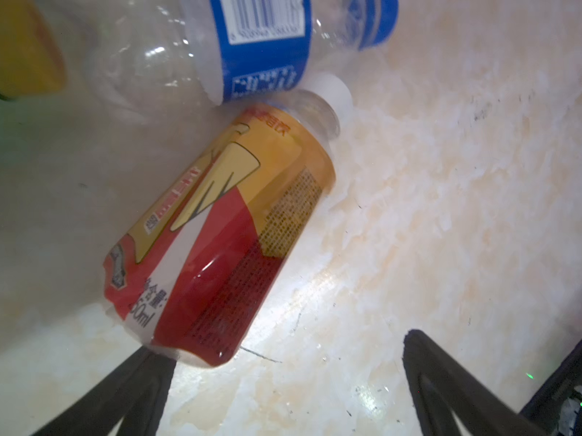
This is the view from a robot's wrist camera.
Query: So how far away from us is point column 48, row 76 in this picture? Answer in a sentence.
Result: From where the picture was taken, point column 48, row 76 is about 8.2 cm away.
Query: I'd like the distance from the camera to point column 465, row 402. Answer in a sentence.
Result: Relative to the camera, point column 465, row 402 sits at a depth of 6.9 cm.
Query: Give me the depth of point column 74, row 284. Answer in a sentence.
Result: The distance between the lens and point column 74, row 284 is 12.1 cm.
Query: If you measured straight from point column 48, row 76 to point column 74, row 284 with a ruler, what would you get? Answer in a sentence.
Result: Measured point to point, point column 48, row 76 and point column 74, row 284 are 8.9 cm apart.
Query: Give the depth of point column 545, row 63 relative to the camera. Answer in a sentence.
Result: Point column 545, row 63 lies at roughly 24.4 cm from the camera.
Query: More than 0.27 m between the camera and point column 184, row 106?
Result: Nope
